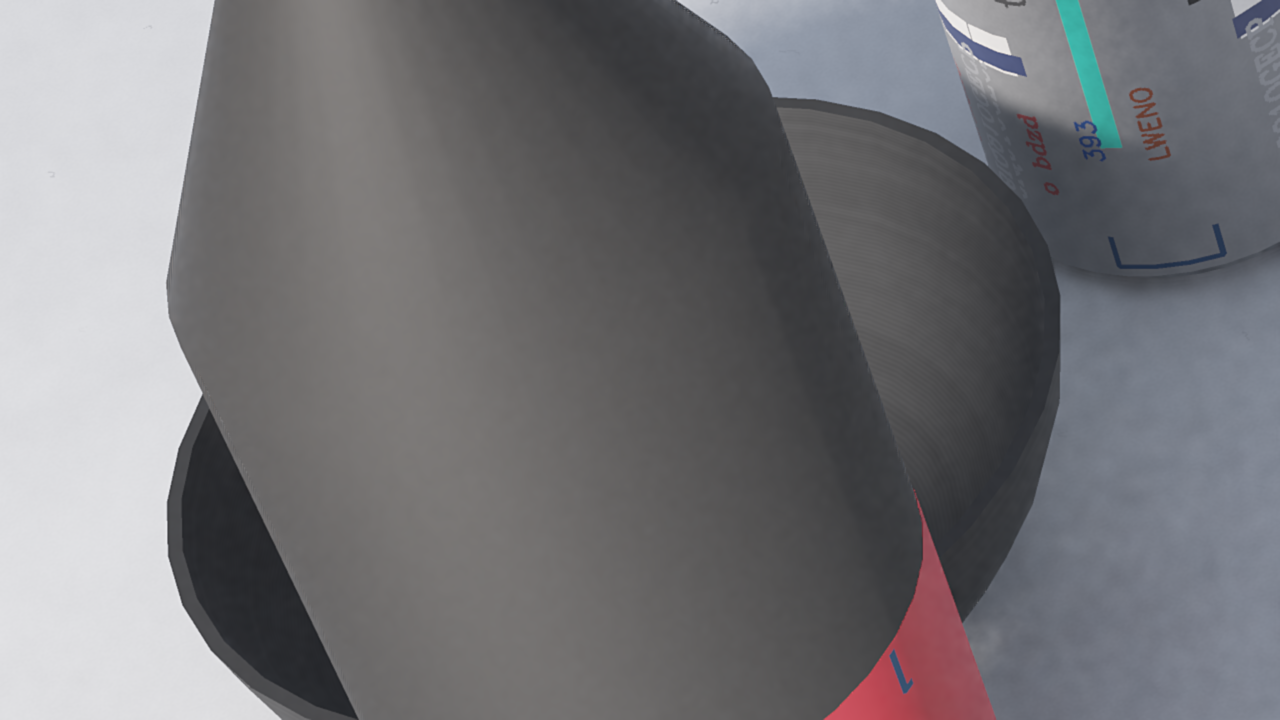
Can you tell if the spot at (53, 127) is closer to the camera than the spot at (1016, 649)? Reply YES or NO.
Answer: NO
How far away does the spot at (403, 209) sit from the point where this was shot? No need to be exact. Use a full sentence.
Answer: The camera depth at the spot at (403, 209) is 24 inches.
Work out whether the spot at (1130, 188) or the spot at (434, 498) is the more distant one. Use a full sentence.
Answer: Of the two, the spot at (1130, 188) and the spot at (434, 498), the farther is the spot at (1130, 188).
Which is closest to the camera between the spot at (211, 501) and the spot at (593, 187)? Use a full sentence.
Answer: Of the spot at (211, 501) and the spot at (593, 187), the lower depth value goes to the spot at (593, 187).
